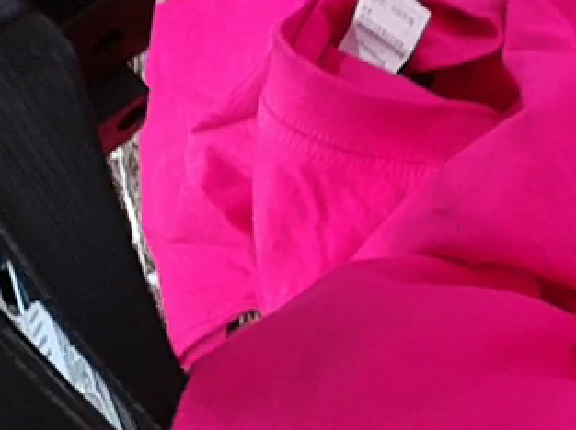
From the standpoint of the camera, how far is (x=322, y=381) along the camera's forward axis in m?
0.077

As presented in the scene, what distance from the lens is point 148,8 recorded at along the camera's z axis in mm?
110

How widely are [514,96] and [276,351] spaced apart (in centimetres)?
15.2

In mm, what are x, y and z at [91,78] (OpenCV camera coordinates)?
(-38, -27, 115)

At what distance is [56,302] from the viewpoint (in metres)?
0.071

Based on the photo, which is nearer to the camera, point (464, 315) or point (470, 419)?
point (470, 419)

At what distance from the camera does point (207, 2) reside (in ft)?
1.031

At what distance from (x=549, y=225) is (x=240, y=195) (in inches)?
5.24

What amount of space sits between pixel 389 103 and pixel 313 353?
0.112 m

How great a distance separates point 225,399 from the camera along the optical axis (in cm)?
7.5

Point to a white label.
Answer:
(385, 22)

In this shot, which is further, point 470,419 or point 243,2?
point 243,2

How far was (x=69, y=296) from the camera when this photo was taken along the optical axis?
0.071 meters

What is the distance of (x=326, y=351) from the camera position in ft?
0.269

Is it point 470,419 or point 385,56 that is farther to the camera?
point 385,56

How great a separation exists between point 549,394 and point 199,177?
18.7 centimetres

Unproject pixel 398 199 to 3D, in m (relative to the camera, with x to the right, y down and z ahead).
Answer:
(0.033, -0.005, 0.190)

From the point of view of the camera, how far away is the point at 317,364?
79 millimetres
